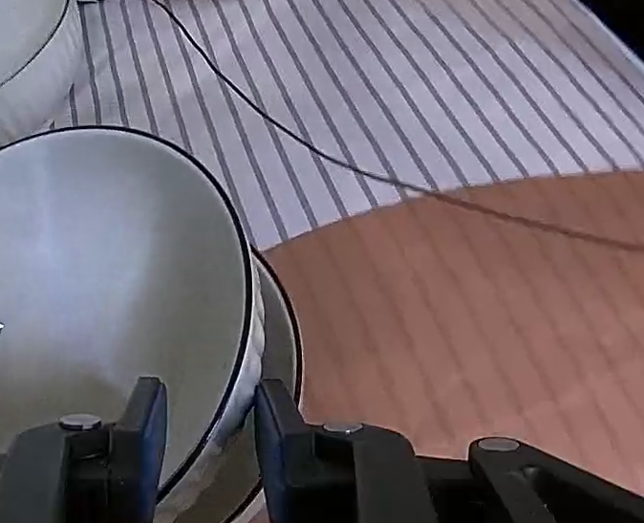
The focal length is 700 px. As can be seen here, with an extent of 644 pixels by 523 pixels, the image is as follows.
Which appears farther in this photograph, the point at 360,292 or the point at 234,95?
the point at 234,95

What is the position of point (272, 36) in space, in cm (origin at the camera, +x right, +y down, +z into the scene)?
(-2.4, -11.7, 35.8)

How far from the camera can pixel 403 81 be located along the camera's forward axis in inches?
12.87

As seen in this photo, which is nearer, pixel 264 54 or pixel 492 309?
pixel 492 309

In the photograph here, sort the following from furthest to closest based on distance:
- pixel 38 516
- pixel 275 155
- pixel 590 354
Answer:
pixel 275 155 → pixel 590 354 → pixel 38 516

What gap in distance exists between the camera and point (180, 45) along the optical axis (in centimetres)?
36.2

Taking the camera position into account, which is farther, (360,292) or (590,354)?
(360,292)

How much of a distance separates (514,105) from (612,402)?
5.66 inches

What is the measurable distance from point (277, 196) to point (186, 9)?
0.501ft

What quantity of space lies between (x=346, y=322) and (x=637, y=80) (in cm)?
18.7

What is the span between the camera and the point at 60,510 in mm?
72

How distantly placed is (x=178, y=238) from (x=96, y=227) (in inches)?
1.05

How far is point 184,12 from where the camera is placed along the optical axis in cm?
37.7

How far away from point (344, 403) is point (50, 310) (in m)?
0.104

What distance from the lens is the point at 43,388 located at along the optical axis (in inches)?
7.18

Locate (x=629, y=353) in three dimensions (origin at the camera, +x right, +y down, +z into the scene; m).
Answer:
(0.111, 0.033, 0.236)

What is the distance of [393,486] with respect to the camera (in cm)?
8.4

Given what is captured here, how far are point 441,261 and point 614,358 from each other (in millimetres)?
75

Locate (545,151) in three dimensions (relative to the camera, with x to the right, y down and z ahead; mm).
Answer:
(97, -46, 292)

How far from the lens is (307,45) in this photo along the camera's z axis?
13.79 inches

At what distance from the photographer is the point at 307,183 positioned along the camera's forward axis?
297 mm

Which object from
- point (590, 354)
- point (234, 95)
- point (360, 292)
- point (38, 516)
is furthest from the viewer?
point (234, 95)

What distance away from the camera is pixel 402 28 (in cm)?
35.1
